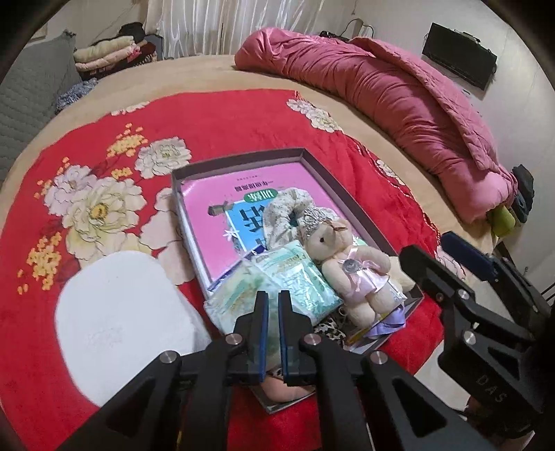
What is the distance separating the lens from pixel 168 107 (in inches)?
16.51

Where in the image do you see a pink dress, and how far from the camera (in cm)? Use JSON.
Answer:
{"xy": [347, 267], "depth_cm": 18.0}

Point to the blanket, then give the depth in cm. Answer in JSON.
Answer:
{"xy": [225, 118], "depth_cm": 42.5}

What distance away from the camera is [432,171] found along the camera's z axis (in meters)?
0.46

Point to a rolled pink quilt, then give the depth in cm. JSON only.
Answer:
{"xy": [399, 93], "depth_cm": 45.9}

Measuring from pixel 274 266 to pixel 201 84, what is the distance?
780 mm

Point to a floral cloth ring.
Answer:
[288, 208]

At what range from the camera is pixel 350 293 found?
168 mm

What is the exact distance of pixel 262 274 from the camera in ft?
0.52

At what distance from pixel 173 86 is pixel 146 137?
41.4 centimetres

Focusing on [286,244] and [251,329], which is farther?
[286,244]

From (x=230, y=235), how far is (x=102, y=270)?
0.557ft

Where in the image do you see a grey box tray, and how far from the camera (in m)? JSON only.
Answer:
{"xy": [243, 157], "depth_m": 0.306}

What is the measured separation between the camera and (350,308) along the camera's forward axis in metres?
0.17

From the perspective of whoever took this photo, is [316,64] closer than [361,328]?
No

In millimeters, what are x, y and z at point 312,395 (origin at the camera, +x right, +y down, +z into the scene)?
(37, 150, 167)

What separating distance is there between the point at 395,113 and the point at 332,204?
48.4 cm

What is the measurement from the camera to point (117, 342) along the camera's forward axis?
0.08 m

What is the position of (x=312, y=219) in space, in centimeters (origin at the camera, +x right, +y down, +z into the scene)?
(3.8, -2.4, 21.5)

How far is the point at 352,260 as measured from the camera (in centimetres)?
18.3

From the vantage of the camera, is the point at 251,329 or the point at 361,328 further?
the point at 361,328

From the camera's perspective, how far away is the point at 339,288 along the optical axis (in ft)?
0.56
